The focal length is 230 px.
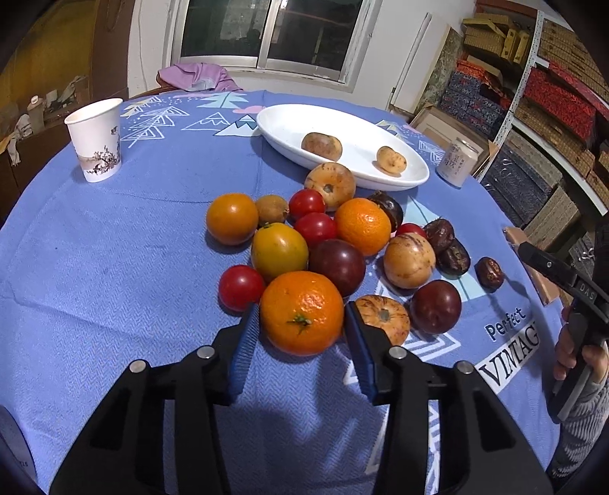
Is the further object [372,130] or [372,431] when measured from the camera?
[372,130]

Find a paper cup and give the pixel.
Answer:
(97, 139)

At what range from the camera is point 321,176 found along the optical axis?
7.80 inches

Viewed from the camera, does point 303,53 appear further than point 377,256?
Yes

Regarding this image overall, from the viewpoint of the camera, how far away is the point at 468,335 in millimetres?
158

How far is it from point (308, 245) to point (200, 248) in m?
0.079

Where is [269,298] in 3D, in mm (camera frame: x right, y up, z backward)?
(-16, -23, -113)

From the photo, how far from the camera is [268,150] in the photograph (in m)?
0.282

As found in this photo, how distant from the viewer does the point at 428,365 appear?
0.070 m

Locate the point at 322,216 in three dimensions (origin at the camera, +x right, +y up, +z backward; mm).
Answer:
(16, 25, -169)

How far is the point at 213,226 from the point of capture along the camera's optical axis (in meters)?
0.150

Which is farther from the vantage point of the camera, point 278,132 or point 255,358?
point 278,132

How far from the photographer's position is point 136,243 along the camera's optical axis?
0.149 metres

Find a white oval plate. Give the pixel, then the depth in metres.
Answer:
(281, 126), 0.321 metres

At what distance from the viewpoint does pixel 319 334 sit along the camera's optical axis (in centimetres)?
10.6

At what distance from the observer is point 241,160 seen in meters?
0.254

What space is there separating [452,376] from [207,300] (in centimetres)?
13.6

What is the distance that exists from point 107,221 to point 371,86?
1615 mm

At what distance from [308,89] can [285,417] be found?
152.1cm
